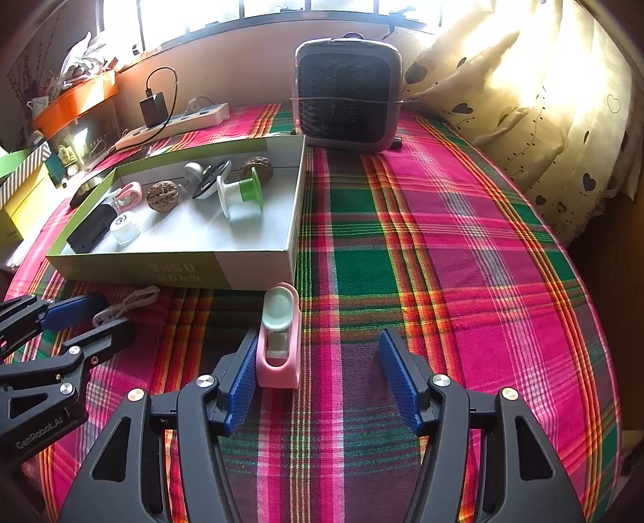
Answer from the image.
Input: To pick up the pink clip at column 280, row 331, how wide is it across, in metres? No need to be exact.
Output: about 0.02m
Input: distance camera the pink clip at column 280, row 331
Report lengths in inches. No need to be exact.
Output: about 4in
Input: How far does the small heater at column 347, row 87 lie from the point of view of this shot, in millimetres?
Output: about 196mm
